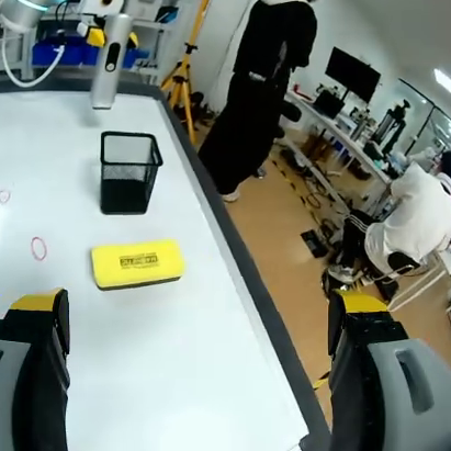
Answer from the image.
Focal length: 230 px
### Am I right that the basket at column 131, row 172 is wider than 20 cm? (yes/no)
No.

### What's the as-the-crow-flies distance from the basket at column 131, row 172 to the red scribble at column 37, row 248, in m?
0.162 m.

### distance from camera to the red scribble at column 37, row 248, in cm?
24.1 cm.

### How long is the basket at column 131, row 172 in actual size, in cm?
11.8 cm.

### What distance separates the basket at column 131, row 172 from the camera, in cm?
28.0 cm.

